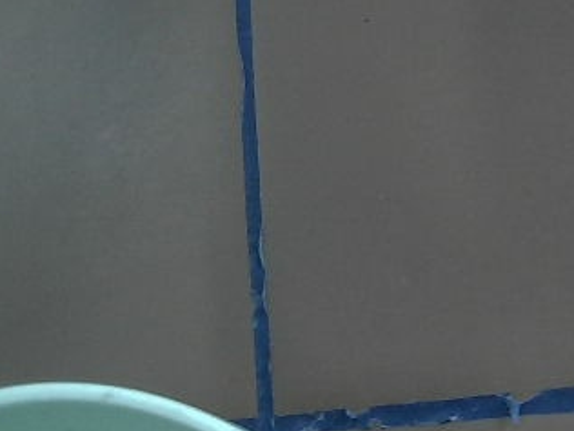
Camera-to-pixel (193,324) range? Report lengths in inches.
The camera is 17.3 inches from pixel (193,324).
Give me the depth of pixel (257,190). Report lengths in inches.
Estimated at 17.0 inches.
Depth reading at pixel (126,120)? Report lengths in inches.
The depth is 19.7 inches.
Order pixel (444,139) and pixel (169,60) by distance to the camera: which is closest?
I'd say pixel (444,139).
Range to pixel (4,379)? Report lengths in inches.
Somewhere near 20.9 inches.
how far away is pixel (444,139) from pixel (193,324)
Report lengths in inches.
Close to 6.5 inches.
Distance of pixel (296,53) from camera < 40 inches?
yes
